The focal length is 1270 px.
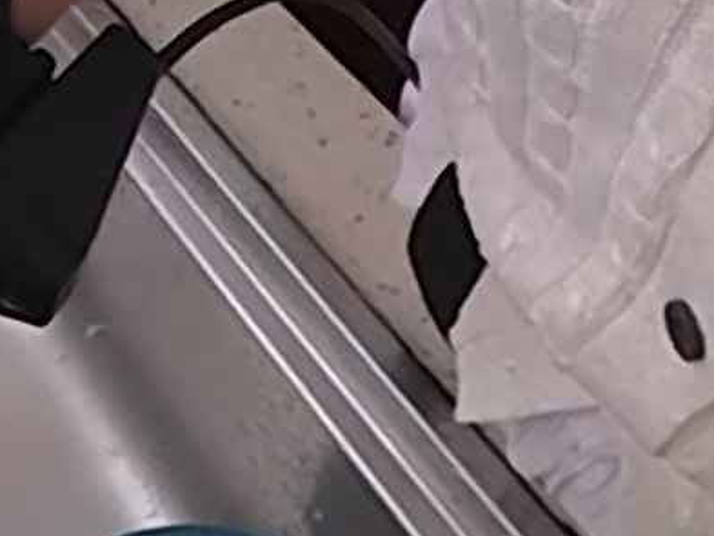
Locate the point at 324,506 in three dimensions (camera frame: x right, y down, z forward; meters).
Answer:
(-0.014, 0.089, 0.500)

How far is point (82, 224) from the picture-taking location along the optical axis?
26.3 centimetres

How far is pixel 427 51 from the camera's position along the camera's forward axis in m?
0.419

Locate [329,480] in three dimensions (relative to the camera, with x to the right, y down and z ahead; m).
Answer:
(-0.012, 0.077, 0.486)

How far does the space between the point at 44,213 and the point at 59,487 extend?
429 millimetres

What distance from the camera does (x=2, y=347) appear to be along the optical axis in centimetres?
66.3

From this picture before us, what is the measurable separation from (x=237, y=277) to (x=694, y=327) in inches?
10.45

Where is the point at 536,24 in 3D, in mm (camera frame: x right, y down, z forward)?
(30, -42, 225)

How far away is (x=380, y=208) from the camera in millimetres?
503

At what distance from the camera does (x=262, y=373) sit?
0.489 meters

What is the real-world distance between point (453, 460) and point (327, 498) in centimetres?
7.1

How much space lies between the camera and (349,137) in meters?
0.525

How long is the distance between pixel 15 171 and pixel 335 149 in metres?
0.274

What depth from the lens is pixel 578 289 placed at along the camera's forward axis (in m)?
0.266

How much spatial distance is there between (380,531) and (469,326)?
115mm

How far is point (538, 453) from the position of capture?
1.270ft

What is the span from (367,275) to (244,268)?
0.046 meters

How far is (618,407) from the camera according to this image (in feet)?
0.885
